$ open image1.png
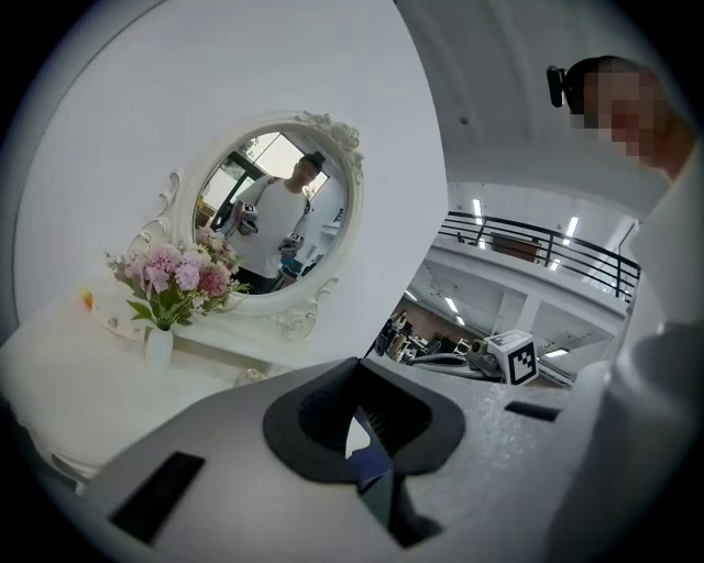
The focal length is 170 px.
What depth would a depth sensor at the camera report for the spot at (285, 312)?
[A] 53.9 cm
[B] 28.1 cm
A
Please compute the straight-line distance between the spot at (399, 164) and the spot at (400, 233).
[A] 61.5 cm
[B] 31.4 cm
B
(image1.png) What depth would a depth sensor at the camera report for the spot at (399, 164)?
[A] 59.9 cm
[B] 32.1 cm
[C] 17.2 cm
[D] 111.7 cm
A
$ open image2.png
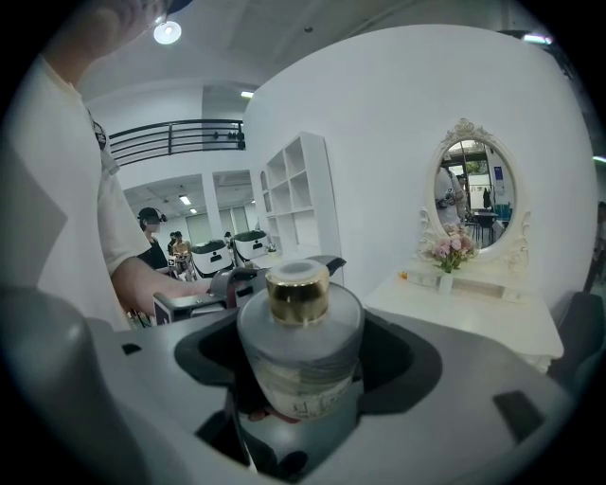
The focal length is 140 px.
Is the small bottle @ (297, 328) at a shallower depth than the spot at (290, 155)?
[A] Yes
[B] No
A
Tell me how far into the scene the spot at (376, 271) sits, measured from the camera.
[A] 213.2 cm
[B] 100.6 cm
B
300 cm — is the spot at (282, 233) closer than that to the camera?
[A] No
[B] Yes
B
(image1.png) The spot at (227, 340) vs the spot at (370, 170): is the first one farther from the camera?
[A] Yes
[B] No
B
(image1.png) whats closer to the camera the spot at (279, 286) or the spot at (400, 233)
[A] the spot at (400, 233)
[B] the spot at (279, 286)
B
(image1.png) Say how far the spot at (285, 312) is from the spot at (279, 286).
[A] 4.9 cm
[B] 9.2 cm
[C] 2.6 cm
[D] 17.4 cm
B
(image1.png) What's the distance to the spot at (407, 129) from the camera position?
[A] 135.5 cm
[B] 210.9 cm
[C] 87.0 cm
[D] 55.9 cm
D
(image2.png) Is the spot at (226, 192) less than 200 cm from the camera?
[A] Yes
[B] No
B
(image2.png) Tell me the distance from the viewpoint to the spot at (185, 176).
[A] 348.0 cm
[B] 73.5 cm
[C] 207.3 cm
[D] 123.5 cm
C
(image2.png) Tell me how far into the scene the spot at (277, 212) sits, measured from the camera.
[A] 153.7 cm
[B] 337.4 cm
A
